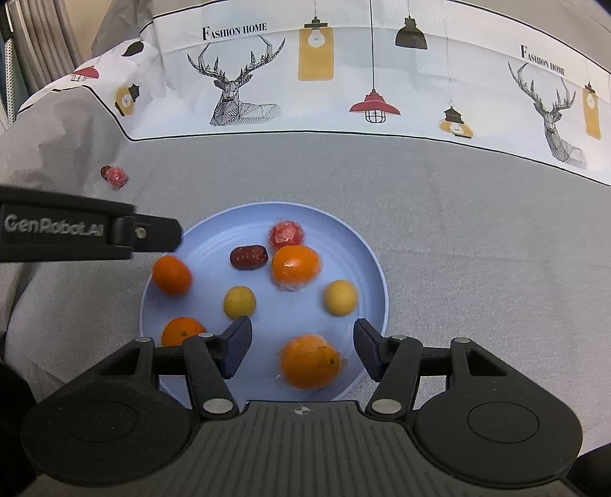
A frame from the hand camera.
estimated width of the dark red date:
21 mm
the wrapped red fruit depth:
239 mm
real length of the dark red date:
35 mm
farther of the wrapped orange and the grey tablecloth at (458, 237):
The grey tablecloth
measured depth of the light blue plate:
238 mm
